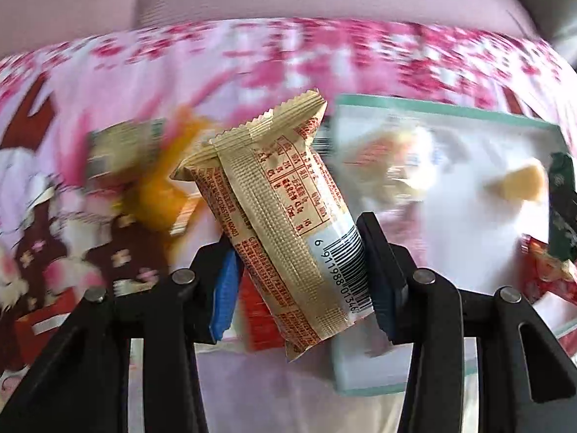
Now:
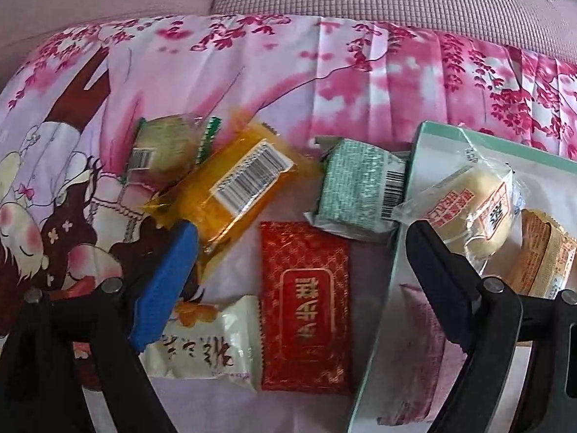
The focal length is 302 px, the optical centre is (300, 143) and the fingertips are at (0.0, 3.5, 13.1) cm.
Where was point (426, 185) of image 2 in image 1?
[349, 145]
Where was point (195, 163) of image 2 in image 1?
[148, 160]
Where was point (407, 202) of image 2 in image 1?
[334, 159]
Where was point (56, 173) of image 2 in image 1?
[19, 198]
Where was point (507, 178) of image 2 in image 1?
[420, 132]
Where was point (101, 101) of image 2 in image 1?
[48, 122]
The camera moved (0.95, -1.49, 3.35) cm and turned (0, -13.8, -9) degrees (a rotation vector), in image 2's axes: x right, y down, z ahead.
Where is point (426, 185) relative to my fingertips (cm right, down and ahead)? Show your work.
In image 1: (349, 145)
Lens distortion: too large to triangulate
Depth by eye ≈ 17.7 cm
Right of the camera ≈ 8.0 cm
Down from the camera ≈ 2.7 cm
Offset = (right, down, depth) - fingertips = (8.0, 2.7, 17.7) - (0.0, 3.5, 13.1) = (8.0, -0.8, 4.6) cm
Between the fingers? no
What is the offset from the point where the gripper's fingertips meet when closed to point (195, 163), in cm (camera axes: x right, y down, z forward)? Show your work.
In image 1: (148, 160)
Lens distortion: too large to triangulate
Depth by eye ≈ 21.2 cm
Right of the camera ≈ -7.7 cm
Down from the camera ≈ 1.5 cm
Offset = (right, down, depth) - fingertips = (-7.7, 1.5, 21.2) - (0.0, 3.5, 13.1) = (-7.7, -2.0, 8.1) cm
Between the fingers? no
